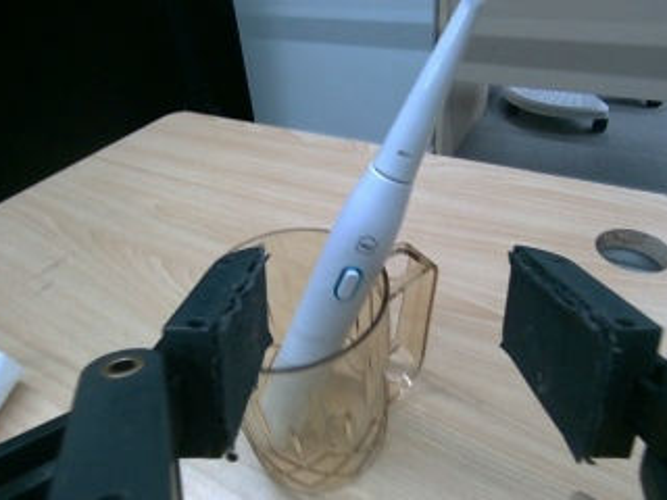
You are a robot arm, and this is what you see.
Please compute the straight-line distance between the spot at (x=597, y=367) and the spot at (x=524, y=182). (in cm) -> Roughly 35.8 centimeters.
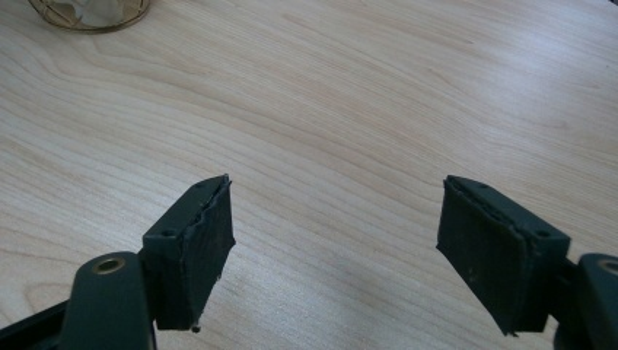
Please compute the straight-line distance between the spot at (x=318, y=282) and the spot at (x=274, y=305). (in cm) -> Roughly 2.0 centimeters.
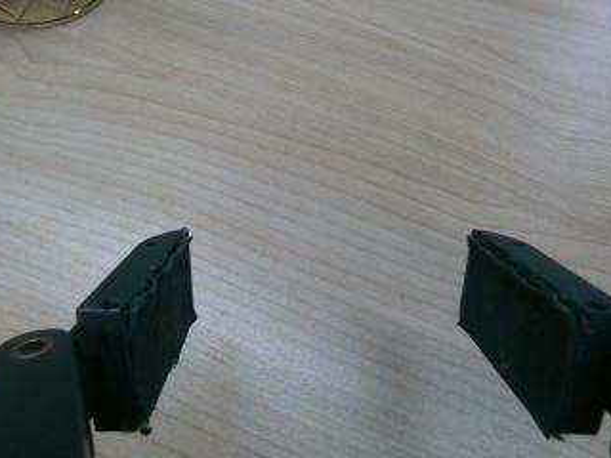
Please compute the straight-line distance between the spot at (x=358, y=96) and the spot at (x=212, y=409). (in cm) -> Roughly 14.1 centimeters.
